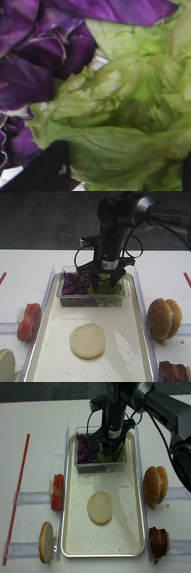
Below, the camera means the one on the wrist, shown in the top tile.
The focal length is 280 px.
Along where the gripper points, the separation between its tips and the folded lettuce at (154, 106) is 2.0 cm.
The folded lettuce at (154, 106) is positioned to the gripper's right.
